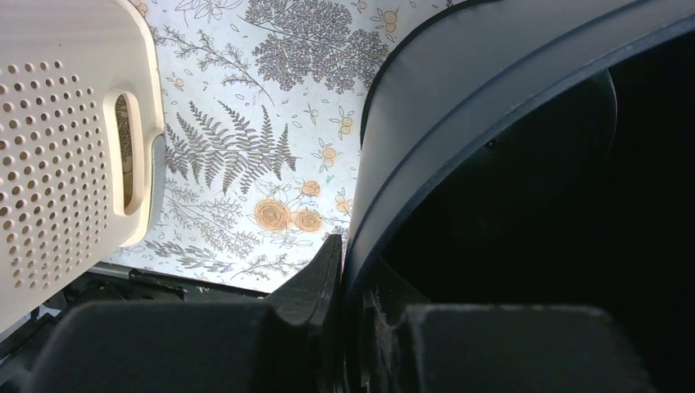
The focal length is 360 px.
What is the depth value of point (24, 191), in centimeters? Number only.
23.2

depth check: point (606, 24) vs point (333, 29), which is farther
point (333, 29)

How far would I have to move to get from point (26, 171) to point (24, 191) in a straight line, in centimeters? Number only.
1.3

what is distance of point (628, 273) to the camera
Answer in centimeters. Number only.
18.5

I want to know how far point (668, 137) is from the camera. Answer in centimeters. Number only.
17.6

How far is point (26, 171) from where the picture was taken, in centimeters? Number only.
23.2

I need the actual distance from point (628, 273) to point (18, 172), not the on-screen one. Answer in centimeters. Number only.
36.7

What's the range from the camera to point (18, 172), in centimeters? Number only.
22.6

